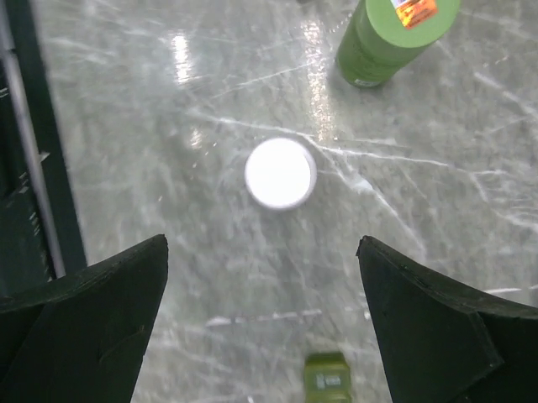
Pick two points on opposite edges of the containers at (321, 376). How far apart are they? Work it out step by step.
Actual span ≈ 4.1 cm
Edges: (303, 376), (350, 376)
Span in pixels = 350 - 303 = 47 px
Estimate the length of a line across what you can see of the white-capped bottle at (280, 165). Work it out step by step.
Actual span ≈ 4.4 cm
Edges: (280, 138), (280, 209)
Span in pixels = 209 - 138 = 71 px
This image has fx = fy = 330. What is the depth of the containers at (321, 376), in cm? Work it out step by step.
Depth = focal length × actual span / span in pixels = 330 × 4.1 / 47 = 28.8 cm
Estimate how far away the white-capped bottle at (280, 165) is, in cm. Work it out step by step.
Depth = focal length × actual span / span in pixels = 330 × 4.4 / 71 = 20.5 cm
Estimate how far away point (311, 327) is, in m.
0.31
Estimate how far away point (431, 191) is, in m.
0.29
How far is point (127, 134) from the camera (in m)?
0.29
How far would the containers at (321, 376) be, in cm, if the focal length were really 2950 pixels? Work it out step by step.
Depth = focal length × actual span / span in pixels = 2950 × 4.1 / 47 = 257.3 cm
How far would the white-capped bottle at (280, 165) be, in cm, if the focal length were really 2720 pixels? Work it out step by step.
Depth = focal length × actual span / span in pixels = 2720 × 4.4 / 71 = 168.6 cm
